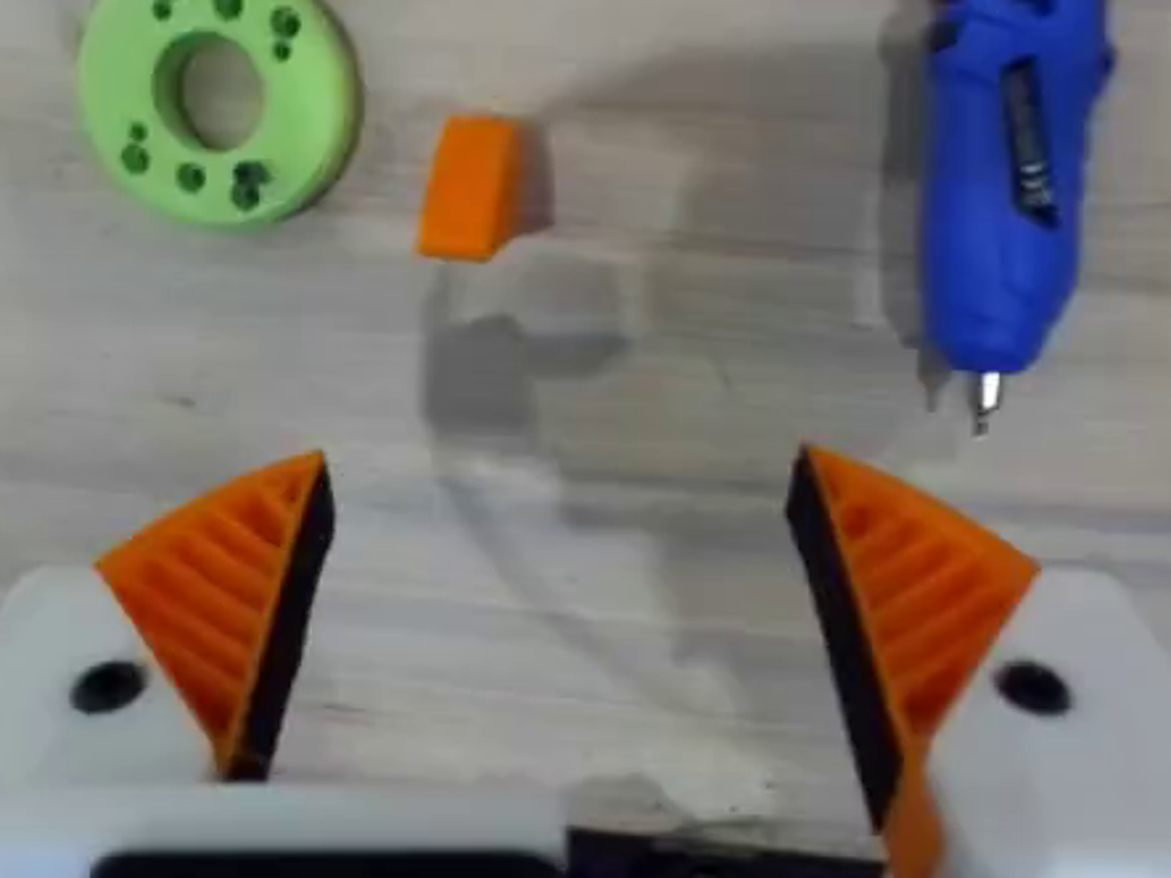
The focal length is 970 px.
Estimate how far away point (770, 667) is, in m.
0.378
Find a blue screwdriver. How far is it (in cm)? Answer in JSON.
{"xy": [1019, 38], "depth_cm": 27.9}
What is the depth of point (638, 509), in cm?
36.3
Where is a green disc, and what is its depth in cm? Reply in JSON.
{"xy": [167, 6], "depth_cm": 31.0}
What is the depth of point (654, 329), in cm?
34.5
